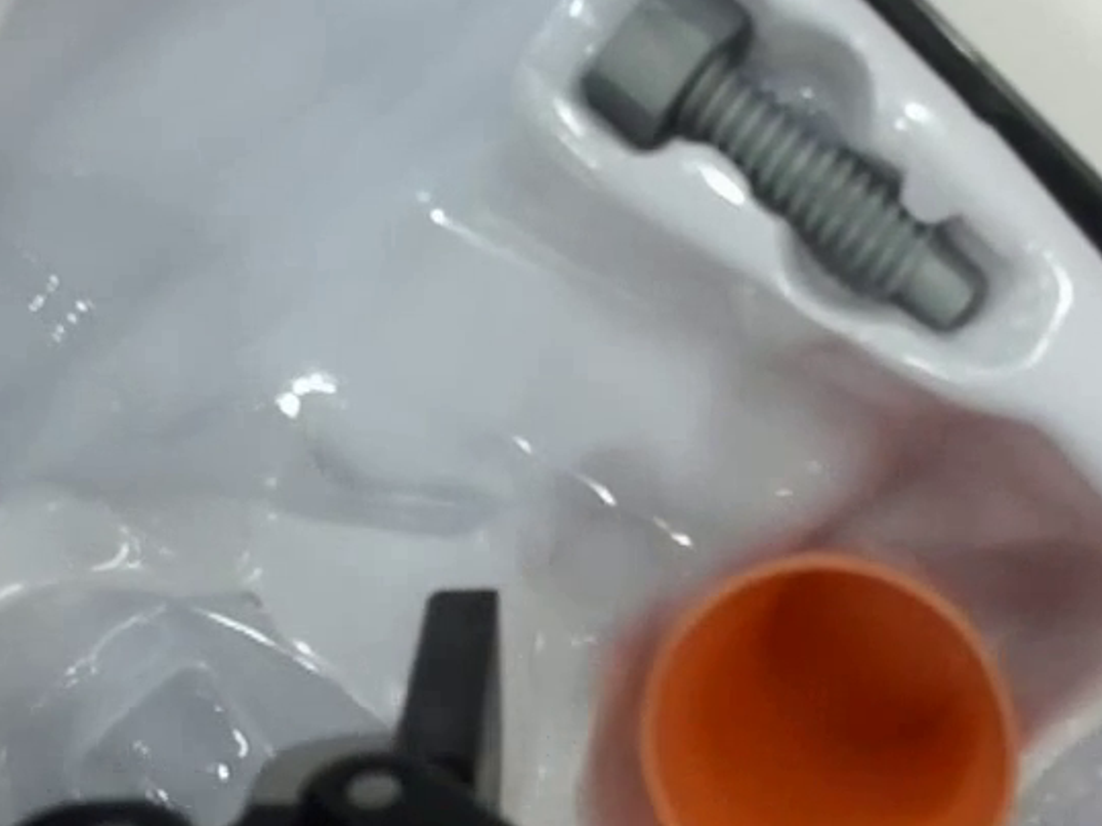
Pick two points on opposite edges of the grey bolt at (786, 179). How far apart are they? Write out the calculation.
True span ≈ 5.3 cm
Edges: (624, 17), (938, 331)
Apparent span = √((938 − 624)² + (331 − 17)²) = 444 px
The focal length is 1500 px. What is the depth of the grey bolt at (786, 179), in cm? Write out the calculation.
Distance from the camera = focal length × true span ÷ apparent span = 1500 × 5.3 ÷ 444 = 17.9 cm
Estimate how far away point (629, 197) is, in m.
0.180
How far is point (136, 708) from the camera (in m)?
0.204
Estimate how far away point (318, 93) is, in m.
0.209
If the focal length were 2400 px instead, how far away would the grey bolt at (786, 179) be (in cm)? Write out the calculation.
Distance from the camera = focal length × true span ÷ apparent span = 2400 × 5.3 ÷ 444 = 28.6 cm
